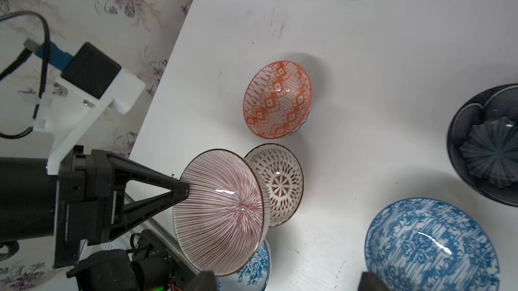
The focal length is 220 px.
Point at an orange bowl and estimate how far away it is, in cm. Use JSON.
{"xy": [277, 99], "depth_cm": 38.4}
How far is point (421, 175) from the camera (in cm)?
28.7
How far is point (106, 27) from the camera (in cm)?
47.6
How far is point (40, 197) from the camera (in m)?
0.15
